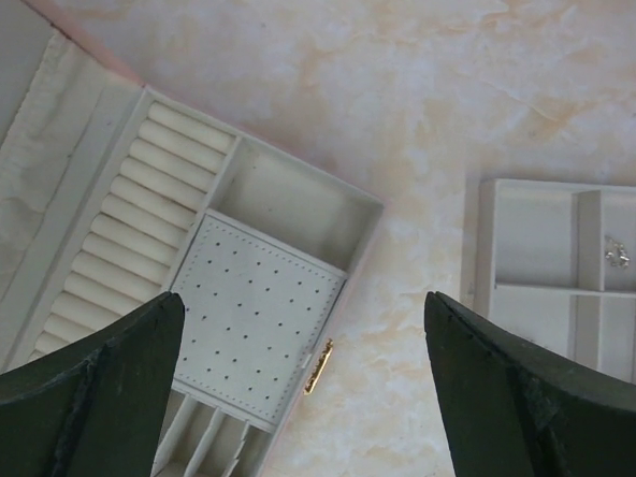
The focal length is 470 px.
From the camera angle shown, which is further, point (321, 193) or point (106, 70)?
point (321, 193)

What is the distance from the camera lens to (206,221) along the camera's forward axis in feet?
0.947

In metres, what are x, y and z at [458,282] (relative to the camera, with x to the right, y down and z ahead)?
(0.111, 0.035, 0.374)

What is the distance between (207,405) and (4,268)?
146mm

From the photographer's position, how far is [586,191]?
38.1cm

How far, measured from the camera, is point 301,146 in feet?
1.206

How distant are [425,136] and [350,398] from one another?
21.6cm

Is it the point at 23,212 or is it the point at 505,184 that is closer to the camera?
the point at 23,212

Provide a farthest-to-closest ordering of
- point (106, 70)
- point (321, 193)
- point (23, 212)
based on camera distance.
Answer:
1. point (321, 193)
2. point (106, 70)
3. point (23, 212)

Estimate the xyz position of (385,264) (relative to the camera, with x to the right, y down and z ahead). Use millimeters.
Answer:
(53, 21, 371)

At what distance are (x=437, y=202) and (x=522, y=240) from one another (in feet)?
0.244

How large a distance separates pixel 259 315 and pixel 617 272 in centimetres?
29.6

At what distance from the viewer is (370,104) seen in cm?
37.2

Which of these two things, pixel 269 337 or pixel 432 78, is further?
pixel 432 78

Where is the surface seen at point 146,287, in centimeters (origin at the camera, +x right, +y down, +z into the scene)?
(-11.0, 3.1, 29.2)

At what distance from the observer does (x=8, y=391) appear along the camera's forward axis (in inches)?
2.84

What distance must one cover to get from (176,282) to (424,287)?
193 millimetres

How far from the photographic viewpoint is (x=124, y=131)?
0.283m

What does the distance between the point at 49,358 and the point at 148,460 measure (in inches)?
1.63

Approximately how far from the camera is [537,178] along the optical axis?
0.379 meters

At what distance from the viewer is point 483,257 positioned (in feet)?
1.221

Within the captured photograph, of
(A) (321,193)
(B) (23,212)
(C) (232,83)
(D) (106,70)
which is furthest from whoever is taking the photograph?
(C) (232,83)

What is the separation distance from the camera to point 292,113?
368 millimetres
